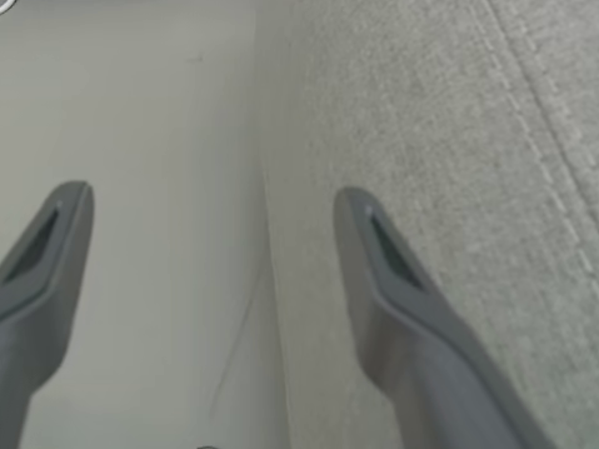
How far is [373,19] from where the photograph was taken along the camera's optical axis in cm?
19.3

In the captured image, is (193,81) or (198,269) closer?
(198,269)

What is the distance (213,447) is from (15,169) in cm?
29.8

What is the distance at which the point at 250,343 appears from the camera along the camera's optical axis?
45.3cm

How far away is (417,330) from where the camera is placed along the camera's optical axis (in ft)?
0.251

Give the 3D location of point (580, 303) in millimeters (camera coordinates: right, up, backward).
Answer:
(51, -14, -120)

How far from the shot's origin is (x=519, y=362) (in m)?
0.125

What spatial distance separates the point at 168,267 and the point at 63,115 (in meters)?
0.200

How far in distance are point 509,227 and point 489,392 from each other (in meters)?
0.070

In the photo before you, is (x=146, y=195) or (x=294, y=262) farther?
(x=146, y=195)

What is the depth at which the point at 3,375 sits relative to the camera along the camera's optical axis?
7.0cm

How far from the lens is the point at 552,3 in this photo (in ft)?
0.490

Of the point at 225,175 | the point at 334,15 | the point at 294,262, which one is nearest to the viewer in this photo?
the point at 334,15

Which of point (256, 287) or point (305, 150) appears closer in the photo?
point (305, 150)

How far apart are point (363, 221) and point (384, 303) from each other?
0.054 feet

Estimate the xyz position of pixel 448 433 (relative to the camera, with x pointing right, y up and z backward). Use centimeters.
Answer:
(1.5, -2.2, -6.8)

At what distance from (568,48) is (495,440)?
10.6cm

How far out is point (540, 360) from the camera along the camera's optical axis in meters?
0.122

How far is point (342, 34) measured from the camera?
20.9 cm

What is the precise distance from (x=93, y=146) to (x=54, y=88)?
0.093 m

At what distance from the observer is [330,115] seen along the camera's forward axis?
21.1 centimetres

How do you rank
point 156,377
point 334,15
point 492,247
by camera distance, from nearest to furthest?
point 492,247, point 334,15, point 156,377

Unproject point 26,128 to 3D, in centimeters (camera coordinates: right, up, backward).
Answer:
(-25.8, 9.0, -54.4)
